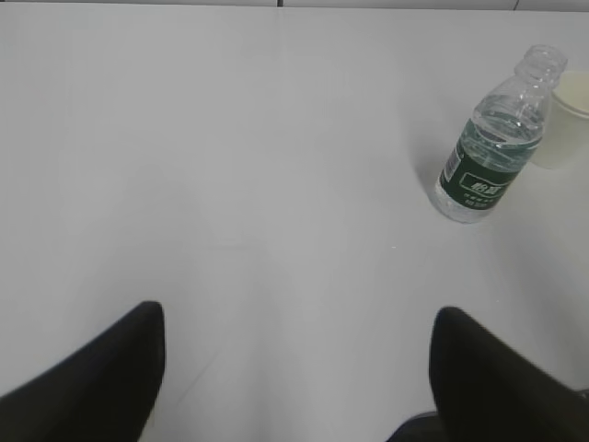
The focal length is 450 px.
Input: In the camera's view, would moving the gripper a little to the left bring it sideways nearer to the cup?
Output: No.
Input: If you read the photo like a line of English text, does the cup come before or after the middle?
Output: After.
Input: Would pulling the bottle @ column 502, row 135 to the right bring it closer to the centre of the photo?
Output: No.
